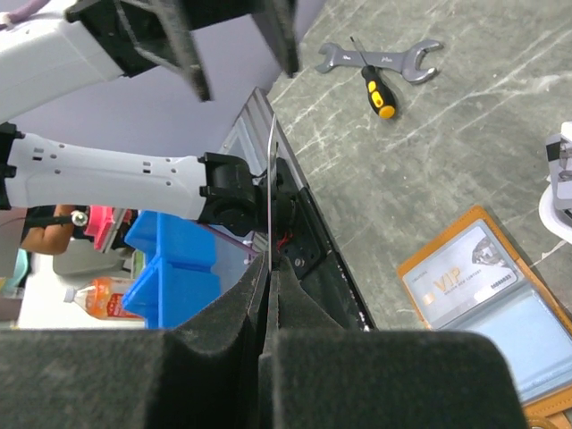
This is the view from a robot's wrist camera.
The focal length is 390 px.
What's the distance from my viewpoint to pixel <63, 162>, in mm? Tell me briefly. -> From the viewpoint of this photo, pixel <63, 162> is 394 millimeters away.
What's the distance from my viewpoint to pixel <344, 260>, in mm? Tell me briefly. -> From the viewpoint of this photo, pixel <344, 260> is 467 millimeters away.
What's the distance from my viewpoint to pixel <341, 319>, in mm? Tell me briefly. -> From the viewpoint of this photo, pixel <341, 319> is 447 millimeters away.
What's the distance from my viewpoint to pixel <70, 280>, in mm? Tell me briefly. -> From the viewpoint of this photo, pixel <70, 280> is 2635 millimeters away.
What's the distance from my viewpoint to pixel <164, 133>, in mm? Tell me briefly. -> From the viewpoint of this photo, pixel <164, 133> is 750 millimeters away.
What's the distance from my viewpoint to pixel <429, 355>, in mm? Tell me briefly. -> From the viewpoint of this photo, pixel <429, 355> is 32 millimeters away.
